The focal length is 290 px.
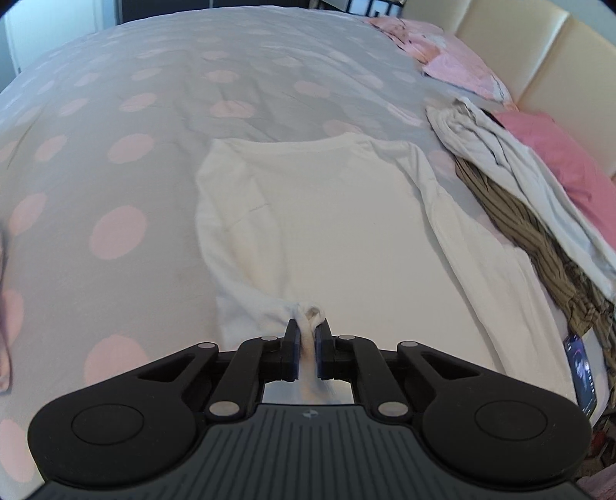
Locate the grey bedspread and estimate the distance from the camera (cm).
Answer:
[116, 162], 31.5 cm

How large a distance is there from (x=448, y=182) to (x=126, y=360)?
1.604 feet

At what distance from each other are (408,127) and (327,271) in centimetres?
36.8

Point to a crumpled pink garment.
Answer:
[3,372]

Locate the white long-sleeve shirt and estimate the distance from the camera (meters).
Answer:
(331, 215), 0.326 meters

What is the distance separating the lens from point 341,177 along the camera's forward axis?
0.36m

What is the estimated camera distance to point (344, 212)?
0.33 metres

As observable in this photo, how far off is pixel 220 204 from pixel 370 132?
0.972 ft

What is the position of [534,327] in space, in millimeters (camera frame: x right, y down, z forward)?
(289, 90, 279)

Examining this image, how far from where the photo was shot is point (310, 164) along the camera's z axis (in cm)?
36.7

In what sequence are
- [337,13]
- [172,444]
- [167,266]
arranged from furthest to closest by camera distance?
[337,13] → [167,266] → [172,444]

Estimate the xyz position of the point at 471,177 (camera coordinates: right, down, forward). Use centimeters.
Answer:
(27.1, -13.4, 41.6)

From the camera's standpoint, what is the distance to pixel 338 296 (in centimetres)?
27.5

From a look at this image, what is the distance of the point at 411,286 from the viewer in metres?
0.30

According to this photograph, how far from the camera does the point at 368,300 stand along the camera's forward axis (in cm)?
27.9

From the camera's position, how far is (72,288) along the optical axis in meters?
0.22

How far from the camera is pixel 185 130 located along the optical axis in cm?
36.7

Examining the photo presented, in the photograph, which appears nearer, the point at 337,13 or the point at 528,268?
the point at 528,268

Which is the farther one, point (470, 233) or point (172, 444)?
point (470, 233)

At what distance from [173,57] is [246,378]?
2.464 ft
